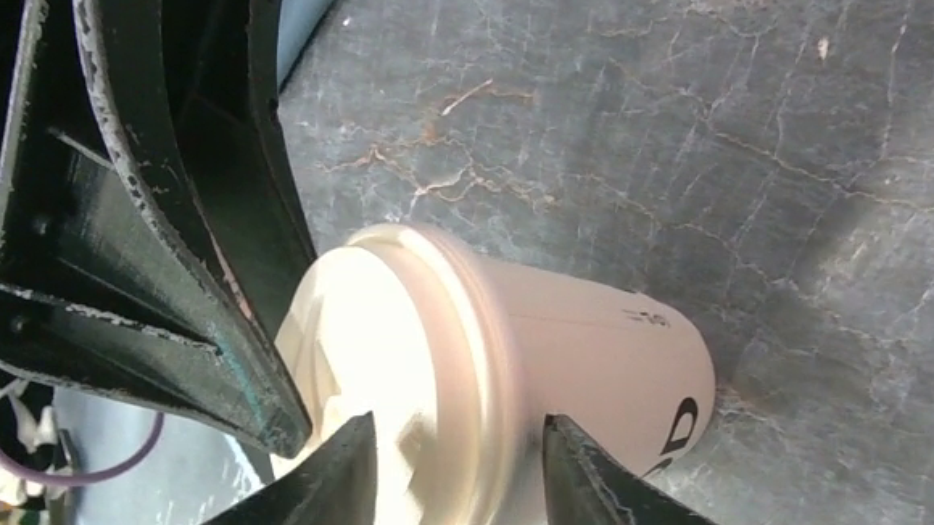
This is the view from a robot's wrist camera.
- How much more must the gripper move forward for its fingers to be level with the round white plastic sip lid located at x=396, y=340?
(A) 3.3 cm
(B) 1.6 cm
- B
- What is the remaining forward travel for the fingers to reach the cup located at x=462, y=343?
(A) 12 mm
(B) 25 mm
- A
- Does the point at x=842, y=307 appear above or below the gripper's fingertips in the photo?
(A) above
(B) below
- A
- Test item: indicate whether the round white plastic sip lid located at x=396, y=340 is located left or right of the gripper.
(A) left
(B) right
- A
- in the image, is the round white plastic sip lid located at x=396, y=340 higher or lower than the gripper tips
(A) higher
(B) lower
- A
